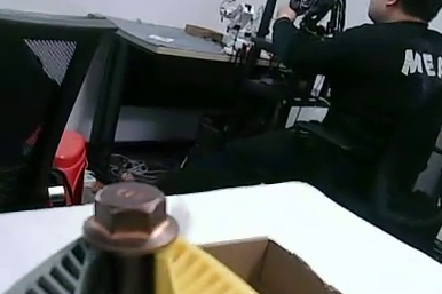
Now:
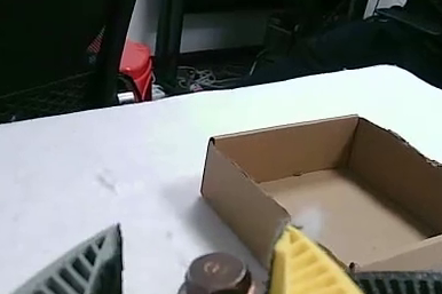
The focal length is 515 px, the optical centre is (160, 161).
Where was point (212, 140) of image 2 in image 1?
hidden
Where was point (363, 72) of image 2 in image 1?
[278, 188]
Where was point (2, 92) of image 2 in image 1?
out of view
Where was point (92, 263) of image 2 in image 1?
on the gripper
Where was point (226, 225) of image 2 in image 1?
out of view
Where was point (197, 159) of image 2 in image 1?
hidden
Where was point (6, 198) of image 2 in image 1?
out of view
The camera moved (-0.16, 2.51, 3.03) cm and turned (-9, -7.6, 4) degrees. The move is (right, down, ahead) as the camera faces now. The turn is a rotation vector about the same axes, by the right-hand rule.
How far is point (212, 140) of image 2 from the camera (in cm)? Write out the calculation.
In image 1: hidden, so can't triangulate
Estimated depth ≈ 37.6 cm
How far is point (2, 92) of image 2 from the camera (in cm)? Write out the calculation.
In image 1: out of view, so can't triangulate
Estimated depth ≈ 64.5 cm
